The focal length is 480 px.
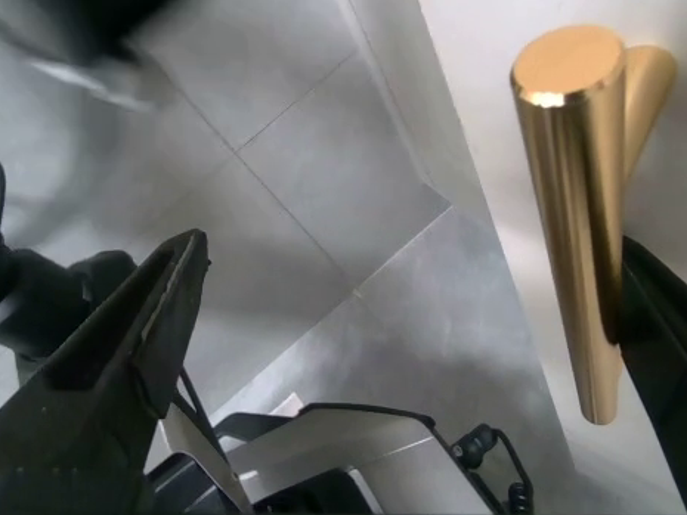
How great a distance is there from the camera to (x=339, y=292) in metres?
0.922

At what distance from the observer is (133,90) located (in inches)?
22.33

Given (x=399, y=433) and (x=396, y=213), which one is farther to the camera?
(x=396, y=213)

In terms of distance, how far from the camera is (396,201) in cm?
84.1

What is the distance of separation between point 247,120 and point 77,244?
0.277m

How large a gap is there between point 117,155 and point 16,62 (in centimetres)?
13.6

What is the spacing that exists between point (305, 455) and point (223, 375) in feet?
1.241

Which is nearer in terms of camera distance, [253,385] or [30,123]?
[30,123]

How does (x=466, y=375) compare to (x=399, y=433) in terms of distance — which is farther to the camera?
(x=466, y=375)

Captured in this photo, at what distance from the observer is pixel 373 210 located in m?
0.828

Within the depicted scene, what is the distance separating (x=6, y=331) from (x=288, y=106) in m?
0.419

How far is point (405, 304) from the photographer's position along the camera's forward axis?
0.966 meters

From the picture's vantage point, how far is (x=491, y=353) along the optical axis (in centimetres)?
84.5

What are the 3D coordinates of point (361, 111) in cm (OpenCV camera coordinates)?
(2.7, -21.8, 71.7)

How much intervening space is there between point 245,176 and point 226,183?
0.029 meters

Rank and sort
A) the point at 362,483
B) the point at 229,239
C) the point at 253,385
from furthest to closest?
the point at 253,385 > the point at 229,239 > the point at 362,483

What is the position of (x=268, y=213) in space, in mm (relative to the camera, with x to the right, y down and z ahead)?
(-114, -68, 739)

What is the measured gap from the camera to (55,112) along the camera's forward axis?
0.549 metres

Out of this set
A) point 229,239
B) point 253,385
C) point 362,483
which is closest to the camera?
point 362,483

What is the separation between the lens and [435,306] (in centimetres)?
93.5

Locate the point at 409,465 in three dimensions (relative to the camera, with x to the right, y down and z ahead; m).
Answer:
(0.073, 0.227, 0.520)

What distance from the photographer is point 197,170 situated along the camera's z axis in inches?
25.75

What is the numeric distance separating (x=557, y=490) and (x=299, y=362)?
0.530 meters
